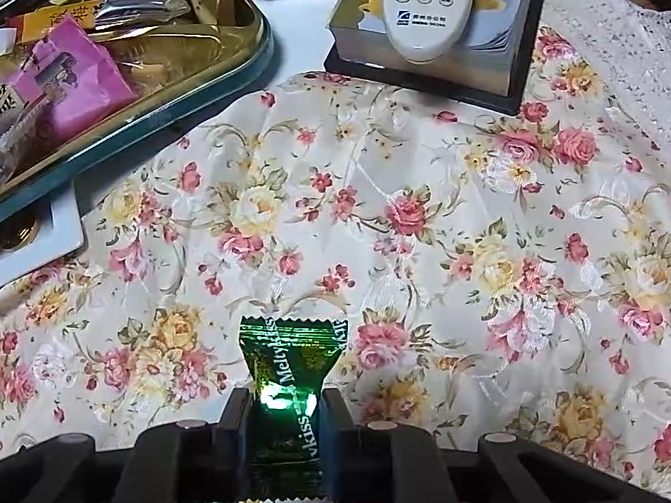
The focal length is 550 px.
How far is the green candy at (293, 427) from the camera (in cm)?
13.9
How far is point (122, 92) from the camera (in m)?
0.31
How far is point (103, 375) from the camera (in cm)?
30.0
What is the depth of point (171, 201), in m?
0.31
